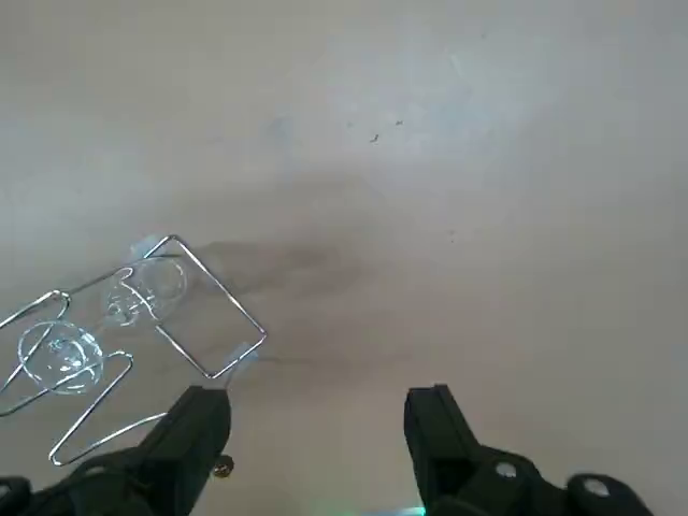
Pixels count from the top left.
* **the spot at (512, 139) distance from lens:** 20.8 in
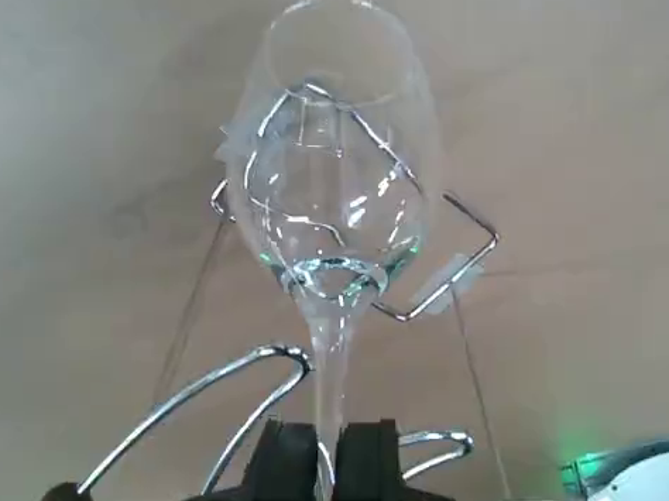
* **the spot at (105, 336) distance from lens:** 19.8 in
